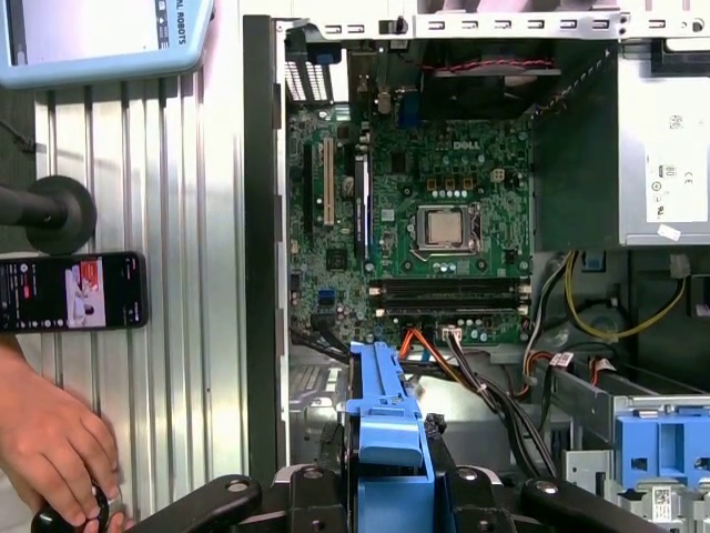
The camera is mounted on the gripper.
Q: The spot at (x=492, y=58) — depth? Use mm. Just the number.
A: 301
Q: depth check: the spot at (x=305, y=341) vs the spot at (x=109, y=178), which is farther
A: spot at (x=109, y=178)
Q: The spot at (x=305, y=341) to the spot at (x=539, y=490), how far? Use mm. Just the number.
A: 311
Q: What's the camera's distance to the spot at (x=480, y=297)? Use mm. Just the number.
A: 440
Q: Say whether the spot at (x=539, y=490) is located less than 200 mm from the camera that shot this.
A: yes
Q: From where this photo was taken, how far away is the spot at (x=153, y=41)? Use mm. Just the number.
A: 426
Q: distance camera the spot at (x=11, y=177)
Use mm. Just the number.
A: 478
